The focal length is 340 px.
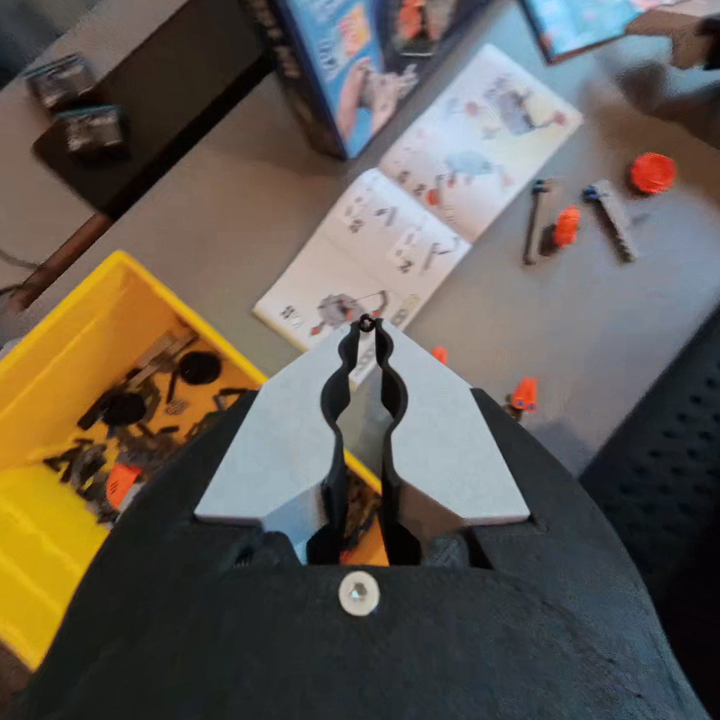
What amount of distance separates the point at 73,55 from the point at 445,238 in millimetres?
399

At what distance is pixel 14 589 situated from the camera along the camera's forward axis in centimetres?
23.0

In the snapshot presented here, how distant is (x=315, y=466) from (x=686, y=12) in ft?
1.59

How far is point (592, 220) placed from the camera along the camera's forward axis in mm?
337

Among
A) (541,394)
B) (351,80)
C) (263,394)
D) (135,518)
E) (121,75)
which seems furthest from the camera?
(121,75)

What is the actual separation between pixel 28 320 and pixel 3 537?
0.19m

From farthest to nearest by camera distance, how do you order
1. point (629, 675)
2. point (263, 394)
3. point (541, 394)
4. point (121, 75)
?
point (121, 75), point (541, 394), point (263, 394), point (629, 675)

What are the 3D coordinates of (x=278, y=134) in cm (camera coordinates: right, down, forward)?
(-8.2, -22.7, 34.3)

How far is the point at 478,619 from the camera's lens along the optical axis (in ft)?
0.16

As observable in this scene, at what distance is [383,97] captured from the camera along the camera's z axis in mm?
302

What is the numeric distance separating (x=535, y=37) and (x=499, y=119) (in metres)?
0.10

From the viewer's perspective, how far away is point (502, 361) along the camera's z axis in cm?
32.8

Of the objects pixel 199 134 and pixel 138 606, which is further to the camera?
pixel 199 134

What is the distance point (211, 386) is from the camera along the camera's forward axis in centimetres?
32.2

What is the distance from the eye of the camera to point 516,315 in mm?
331

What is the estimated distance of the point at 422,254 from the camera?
31.6 cm

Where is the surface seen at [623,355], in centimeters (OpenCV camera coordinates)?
(25.9, -0.5, 32.7)

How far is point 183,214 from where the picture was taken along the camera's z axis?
0.34 meters

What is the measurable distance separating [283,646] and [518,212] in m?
0.39

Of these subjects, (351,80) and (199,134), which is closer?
(351,80)

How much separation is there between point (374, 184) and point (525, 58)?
0.22 m

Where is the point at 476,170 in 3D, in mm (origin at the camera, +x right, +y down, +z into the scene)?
(116, -188, 333)

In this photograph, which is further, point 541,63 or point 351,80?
point 541,63
